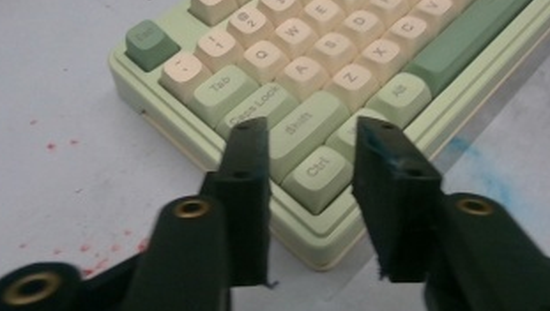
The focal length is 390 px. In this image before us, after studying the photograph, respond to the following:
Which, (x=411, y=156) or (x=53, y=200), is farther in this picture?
(x=53, y=200)

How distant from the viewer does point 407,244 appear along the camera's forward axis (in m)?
0.081

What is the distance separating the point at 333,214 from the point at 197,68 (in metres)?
0.085

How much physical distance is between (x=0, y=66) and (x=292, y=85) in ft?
0.644

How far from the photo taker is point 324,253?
0.131m

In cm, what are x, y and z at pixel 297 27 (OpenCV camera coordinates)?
(1.1, -5.7, 17.5)

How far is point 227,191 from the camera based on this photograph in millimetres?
81

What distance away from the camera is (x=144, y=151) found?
19.0 centimetres

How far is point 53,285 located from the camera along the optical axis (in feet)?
0.200

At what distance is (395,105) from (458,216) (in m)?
0.081

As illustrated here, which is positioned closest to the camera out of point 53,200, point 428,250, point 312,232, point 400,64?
point 428,250

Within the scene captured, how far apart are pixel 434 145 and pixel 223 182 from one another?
0.337 ft

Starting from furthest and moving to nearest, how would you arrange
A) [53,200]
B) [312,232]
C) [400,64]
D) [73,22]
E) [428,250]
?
[73,22]
[53,200]
[400,64]
[312,232]
[428,250]

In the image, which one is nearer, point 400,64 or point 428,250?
point 428,250

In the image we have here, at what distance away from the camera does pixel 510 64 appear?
0.167 metres

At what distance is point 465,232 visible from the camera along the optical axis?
2.62 inches

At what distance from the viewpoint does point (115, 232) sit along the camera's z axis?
0.166 meters

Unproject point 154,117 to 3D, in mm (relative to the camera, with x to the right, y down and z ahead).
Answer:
(-56, -18, 185)

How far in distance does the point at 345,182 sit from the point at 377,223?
4.7 cm

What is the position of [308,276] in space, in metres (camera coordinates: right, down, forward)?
(0.013, 0.046, 0.143)

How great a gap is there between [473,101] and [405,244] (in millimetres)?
103

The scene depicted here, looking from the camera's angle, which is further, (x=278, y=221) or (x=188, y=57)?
(x=188, y=57)

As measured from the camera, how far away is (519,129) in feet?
0.537
